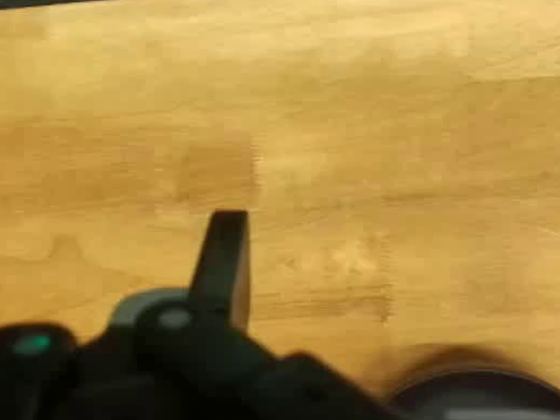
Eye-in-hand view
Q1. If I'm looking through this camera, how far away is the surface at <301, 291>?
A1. It's roughly 535 mm from the lens.

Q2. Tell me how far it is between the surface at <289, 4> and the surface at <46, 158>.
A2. Looks like 195 mm.

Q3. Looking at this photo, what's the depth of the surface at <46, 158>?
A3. It's 547 mm away.

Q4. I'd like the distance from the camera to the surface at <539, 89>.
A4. I'd estimate 491 mm.

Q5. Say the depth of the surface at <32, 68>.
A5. Roughly 538 mm from the viewpoint.

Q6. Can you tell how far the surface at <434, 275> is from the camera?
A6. It's 520 mm away.

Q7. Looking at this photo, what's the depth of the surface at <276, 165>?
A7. I'd estimate 524 mm.

